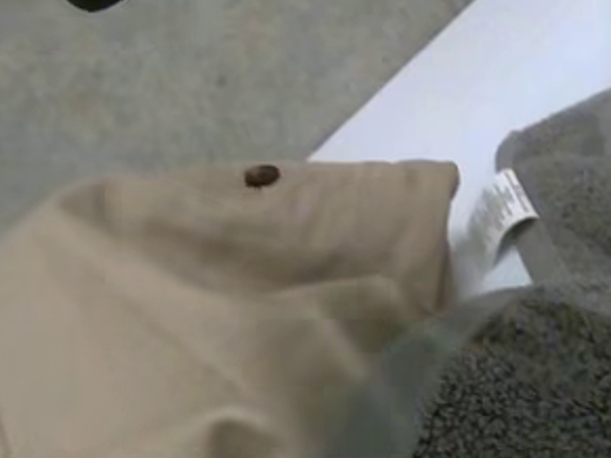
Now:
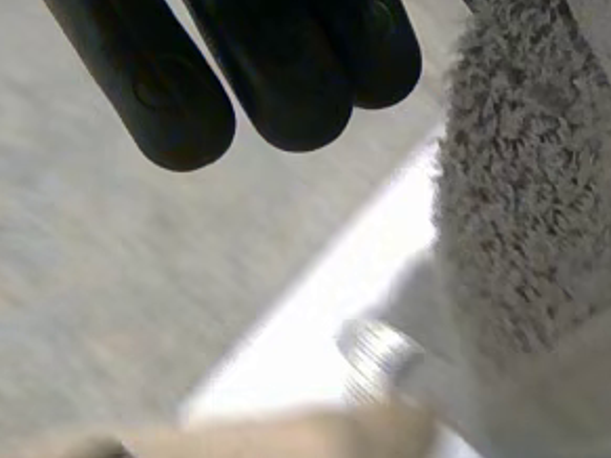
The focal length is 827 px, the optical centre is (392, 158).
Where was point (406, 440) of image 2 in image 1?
[437, 176]
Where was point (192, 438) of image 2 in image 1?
[311, 167]
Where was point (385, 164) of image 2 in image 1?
[399, 50]
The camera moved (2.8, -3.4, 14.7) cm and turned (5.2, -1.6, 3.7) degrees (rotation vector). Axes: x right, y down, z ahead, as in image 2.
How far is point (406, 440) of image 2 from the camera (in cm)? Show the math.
In image 1: (437, 176)
Lens distortion: small
With the camera's turn undone = (437, 176) rotated by (-5.2, 1.6, -3.7) degrees = (464, 248)
Disparity in y = 248 − 440 = -192 px
Pixels from centre = 248 − 158 = 90 px
Depth = (focal length × move down − pixels from centre × move ahead) ÷ disparity = (827 × (-3.4) − 90 × 14.7) ÷ (-192) = (-2811.8 − 1323) ÷ (-192) = -4134.8 ÷ (-192) = 21.5 cm
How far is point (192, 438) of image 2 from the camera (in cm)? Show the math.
In image 1: (311, 167)
Lens distortion: small
With the camera's turn undone = (311, 167) rotated by (-5.2, 1.6, -3.7) degrees = (337, 247)
Disparity in y = 247 − 438 = -191 px
Pixels from centre = 247 − 158 = 89 px
Depth = (focal length × move down − pixels from centre × move ahead) ÷ disparity = (827 × (-3.4) − 89 × 14.7) ÷ (-191) = (-2811.8 − 1308.3) ÷ (-191) = -4120.1 ÷ (-191) = 21.6 cm
